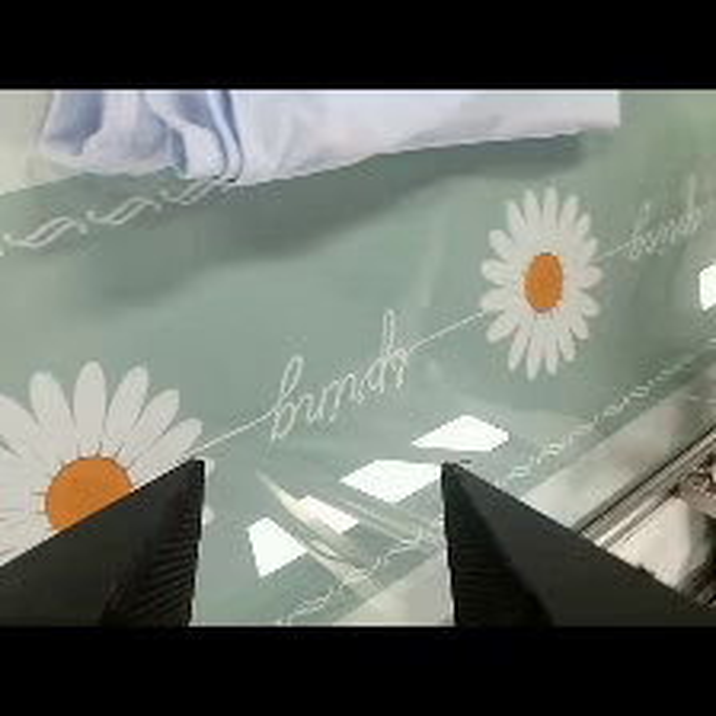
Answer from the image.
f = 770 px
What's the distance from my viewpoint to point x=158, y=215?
0.337m
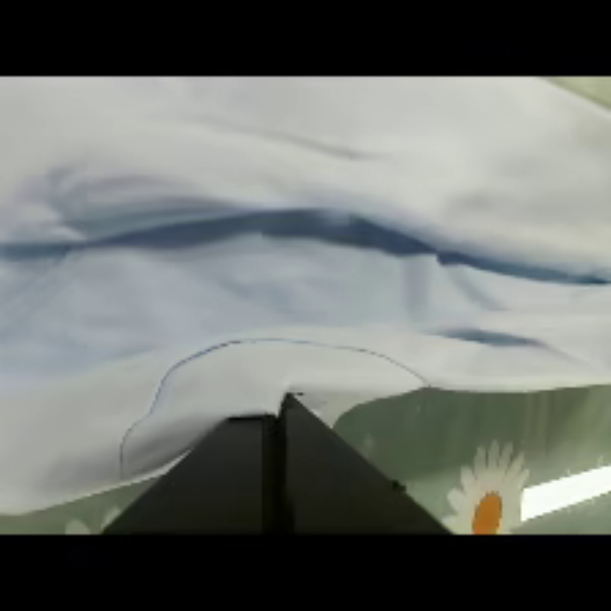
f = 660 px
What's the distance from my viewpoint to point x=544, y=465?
0.547m
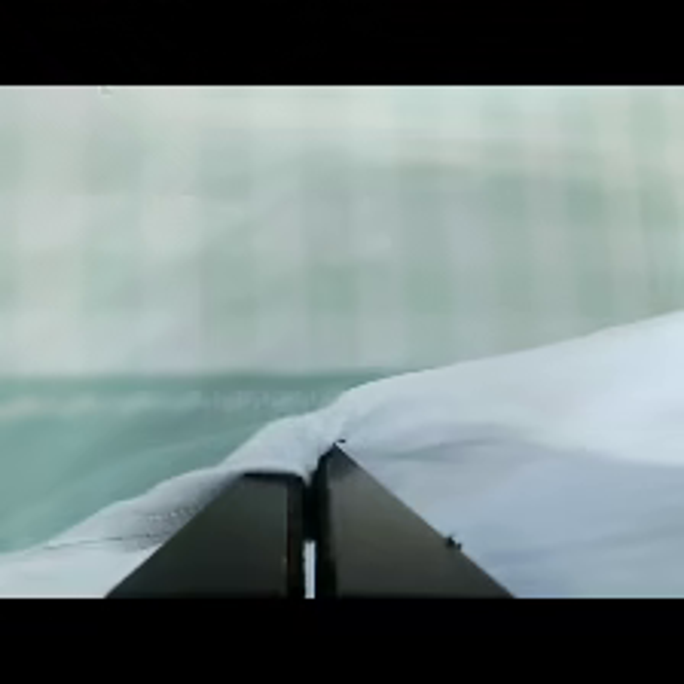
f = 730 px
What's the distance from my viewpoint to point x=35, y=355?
0.458m
